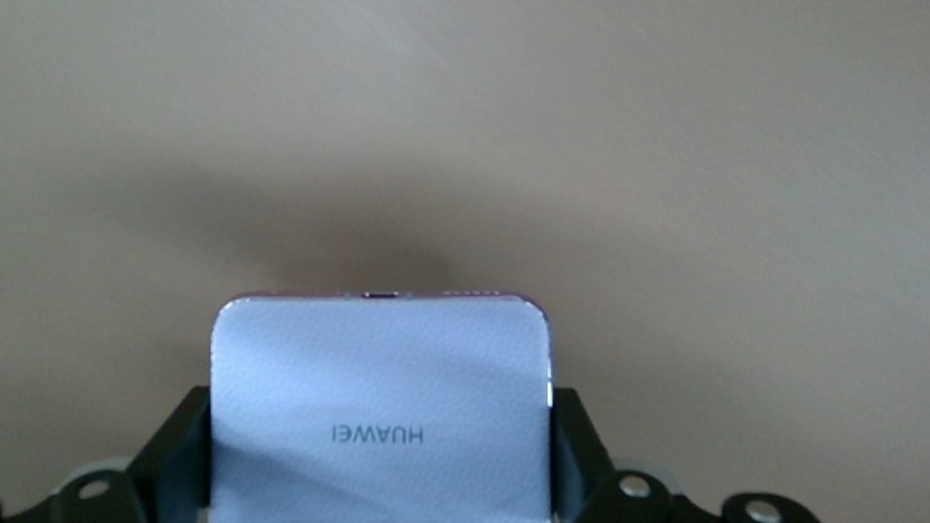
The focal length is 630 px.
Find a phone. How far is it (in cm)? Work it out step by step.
Pixel: (383, 416)
Edge pixels: (213, 422), (548, 422)
Size in pixels = 548 − 213 = 335 px
Real size ≈ 7.2 cm
Distance from the camera = focal length × real size / size in pixels = 630 × 7.2 / 335 = 13.5 cm
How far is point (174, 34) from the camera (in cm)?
21.9
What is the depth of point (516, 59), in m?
0.227
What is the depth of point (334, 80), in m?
0.224
